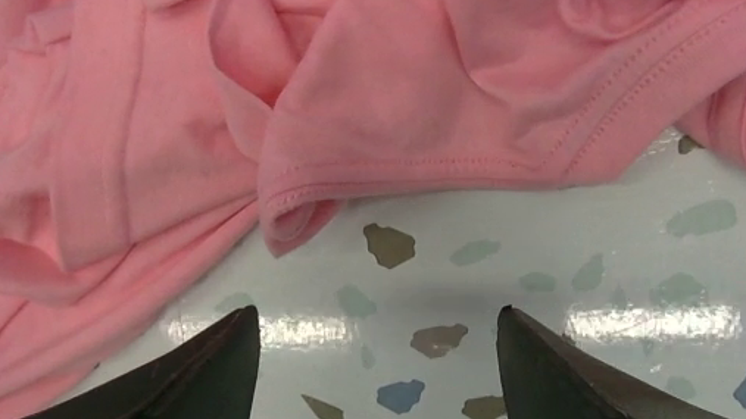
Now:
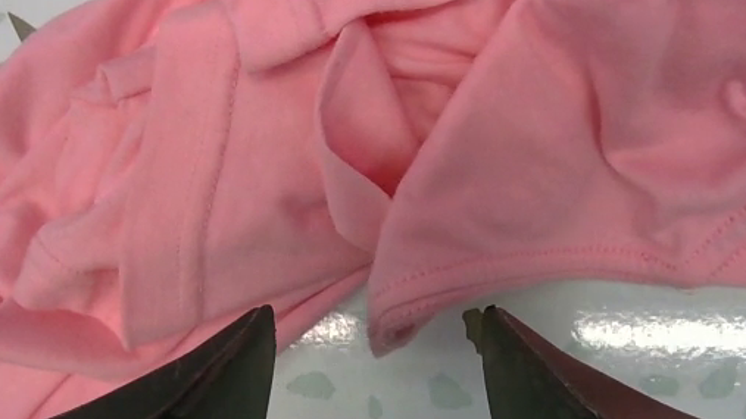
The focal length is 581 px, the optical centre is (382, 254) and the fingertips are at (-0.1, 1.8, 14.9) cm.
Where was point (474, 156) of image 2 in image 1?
[345, 71]
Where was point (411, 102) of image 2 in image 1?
[297, 34]
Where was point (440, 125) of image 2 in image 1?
[313, 44]
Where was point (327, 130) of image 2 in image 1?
[217, 54]
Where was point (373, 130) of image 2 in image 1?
[261, 56]
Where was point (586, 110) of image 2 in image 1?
[444, 32]
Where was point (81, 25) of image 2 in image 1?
out of view
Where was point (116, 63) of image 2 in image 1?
[43, 14]
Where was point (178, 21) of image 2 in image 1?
out of view
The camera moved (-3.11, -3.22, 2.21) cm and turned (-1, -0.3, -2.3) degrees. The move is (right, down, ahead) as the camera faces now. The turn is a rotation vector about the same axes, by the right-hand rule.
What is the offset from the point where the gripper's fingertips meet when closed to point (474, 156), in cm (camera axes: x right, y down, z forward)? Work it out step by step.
Same point in image 1: (345, 71)
Lens distortion: small
With the camera's turn undone = (345, 71) rotated by (1, 0.3, 2.3) degrees = (355, 59)
Disparity in x = 355 − 474 = -119 px
Pixels from centre = 355 − 382 = -27 px
Depth = (focal length × move right − pixels from centre × move ahead) / disparity = (581 × (-3.11) − (-27) × 2.21) / (-119) = (-1806.91 − (-59.67)) / (-119) = -1747.24 / (-119) = 14.7 cm
Right of the camera = (x − centre x) × depth / focal length = (474 − 382) × 14.7 / 581 = 2.3 cm
Down from the camera = (y − centre y) × depth / focal length = (156 − 254) × 14.7 / 581 = -2.5 cm
From the fingertips = (right, down, depth) − fingertips = (2.3, -2.5, 14.7) − (-0.1, 1.8, 14.9) = (2.4, -4.3, -0.2) cm
Between the fingers? no
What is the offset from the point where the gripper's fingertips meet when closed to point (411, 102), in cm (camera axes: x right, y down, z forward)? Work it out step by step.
Same point in image 1: (297, 34)
Lens distortion: small
With the camera's turn undone = (297, 34) rotated by (1, 0.3, 2.3) degrees = (309, 19)
Disparity in x = 309 − 411 = -102 px
Pixels from centre = 309 − 382 = -73 px
Depth = (focal length × move right − pixels from centre × move ahead) / disparity = (581 × (-3.11) − (-73) × 2.21) / (-102) = (-1806.91 − (-161.33)) / (-102) = -1645.58 / (-102) = 16.1 cm
Right of the camera = (x − centre x) × depth / focal length = (411 − 382) × 16.1 / 581 = 0.8 cm
Down from the camera = (y − centre y) × depth / focal length = (102 − 254) × 16.1 / 581 = -4.2 cm
From the fingertips = (right, down, depth) − fingertips = (0.8, -4.2, 16.1) − (-0.1, 1.8, 14.9) = (0.9, -6.0, 1.2) cm
Between the fingers? no
